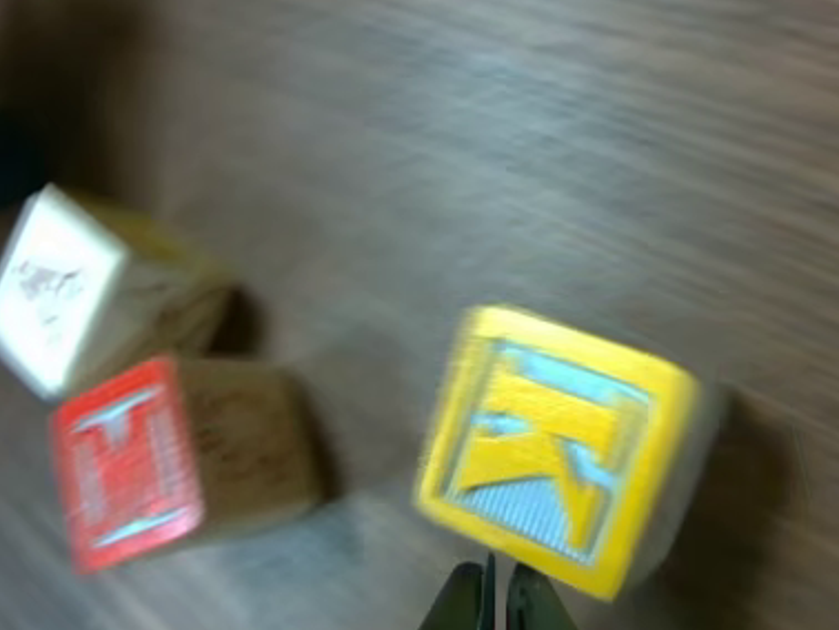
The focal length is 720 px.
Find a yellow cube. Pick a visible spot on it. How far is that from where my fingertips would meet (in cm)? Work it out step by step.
Where the fingertips would meet: pixel (497, 597), depth ≈ 9.5 cm
Yellow cube: pixel (562, 460), depth ≈ 8.8 cm
Ahead = object depth − fingertip depth = 8.8 − 9.5 = -0.7 cm
Right of the fingertips ≈ 0.8 cm
Down from the fingertips ≈ -1.9 cm
Straight-line distance = √(ahead² + right² + down²) = √((-0.7)² + 0.8² + (-1.9)²) = 2.2 cm
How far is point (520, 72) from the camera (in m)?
0.130
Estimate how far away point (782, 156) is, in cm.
11.0
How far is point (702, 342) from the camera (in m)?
0.113
